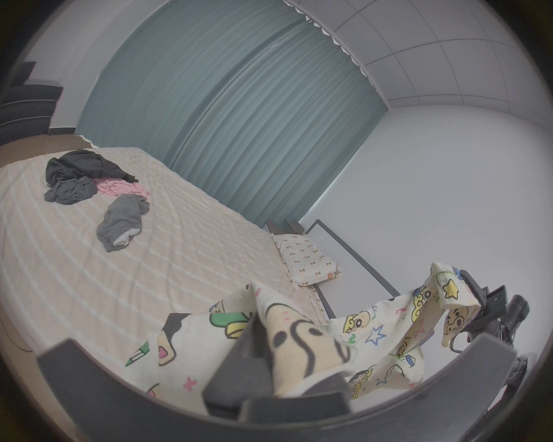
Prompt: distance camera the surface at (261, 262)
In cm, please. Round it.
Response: About 96 centimeters

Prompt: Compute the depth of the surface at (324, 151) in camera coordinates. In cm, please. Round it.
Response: About 169 centimeters

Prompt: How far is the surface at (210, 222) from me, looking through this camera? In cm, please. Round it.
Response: About 95 centimeters

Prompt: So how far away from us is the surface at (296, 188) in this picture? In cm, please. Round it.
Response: About 184 centimeters

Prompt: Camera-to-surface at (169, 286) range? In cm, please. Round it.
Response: About 40 centimeters

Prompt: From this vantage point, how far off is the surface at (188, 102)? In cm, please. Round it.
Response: About 113 centimeters

